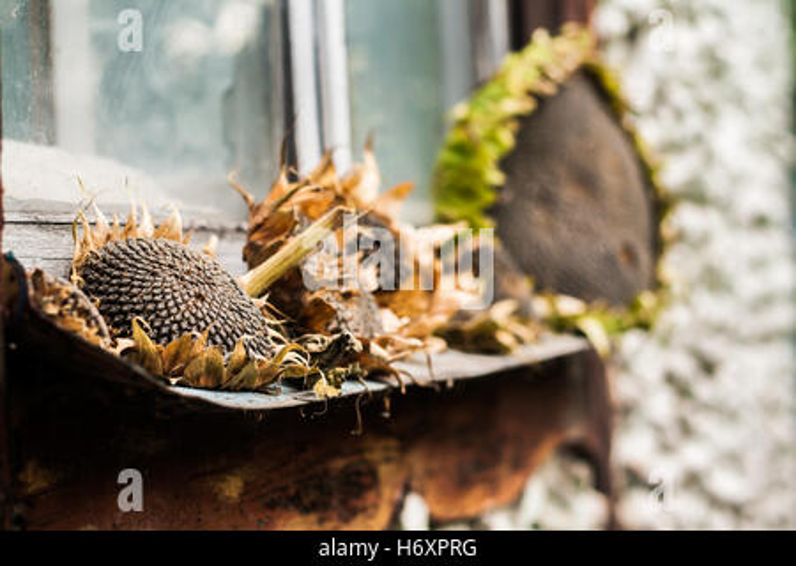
The image puts the rusty metal sill at a depth of 0.970 meters.
